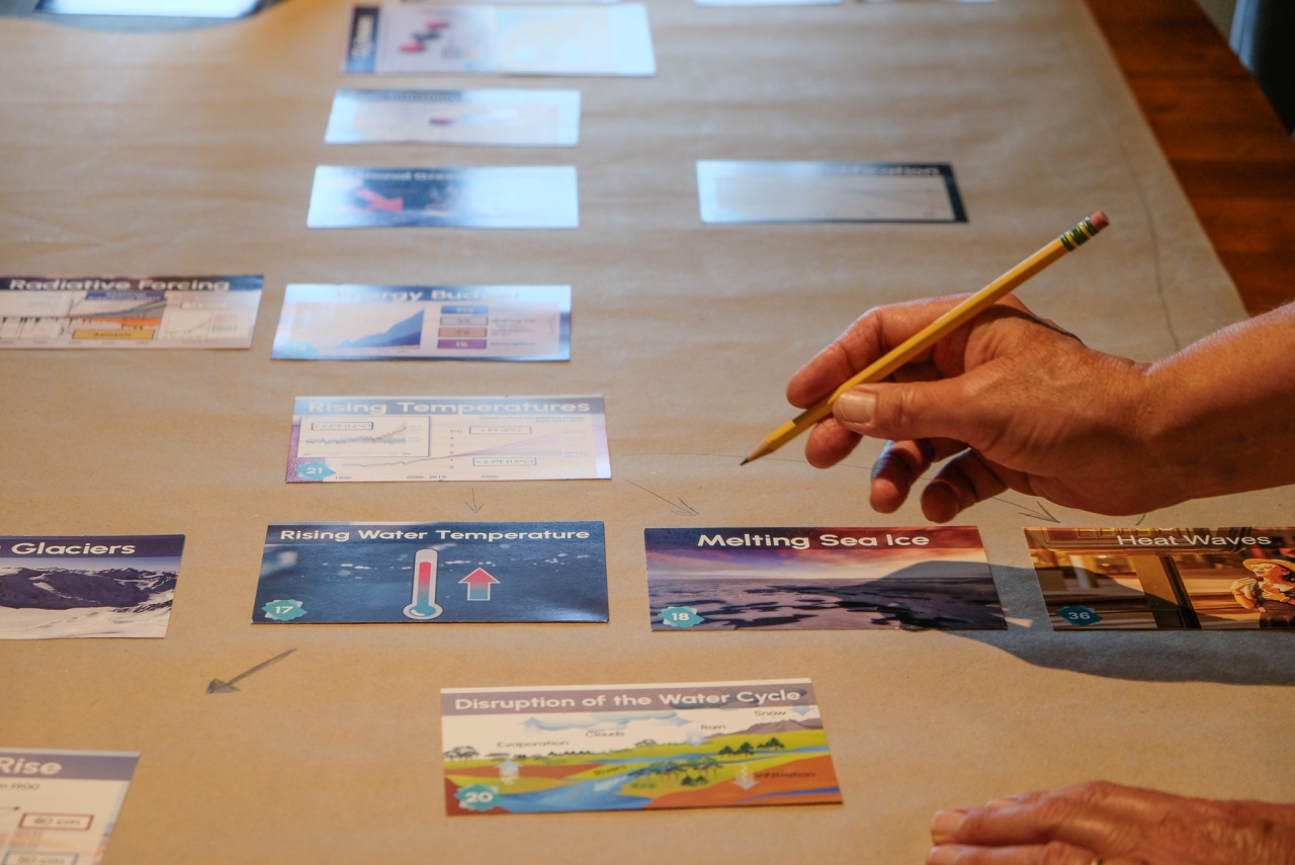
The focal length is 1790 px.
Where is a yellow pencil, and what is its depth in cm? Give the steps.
Location: (937, 331)
Opposite edges: (743, 462), (1105, 217)
Apparent size = sqrt((1105 - 743)**2 + (462 - 217)**2) = 437 px
Physical size ~ 17.0 cm
Depth = focal length * physical size / apparent size = 1790 * 17.0 / 437 = 69.6 cm
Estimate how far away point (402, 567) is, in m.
0.72
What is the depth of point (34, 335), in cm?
80.8
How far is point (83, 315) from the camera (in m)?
0.82
